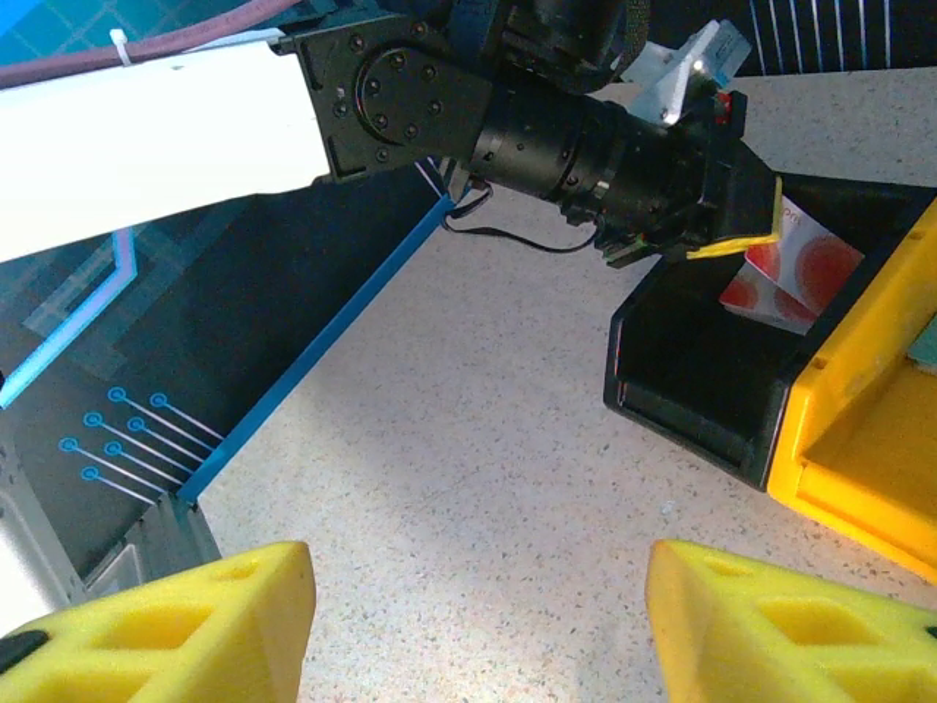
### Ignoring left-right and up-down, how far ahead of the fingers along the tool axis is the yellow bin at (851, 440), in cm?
20

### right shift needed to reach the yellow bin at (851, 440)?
Yes.

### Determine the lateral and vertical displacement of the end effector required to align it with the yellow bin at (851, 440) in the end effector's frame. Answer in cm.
right by 21, then down by 11

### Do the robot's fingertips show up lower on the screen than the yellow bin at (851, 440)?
Yes.

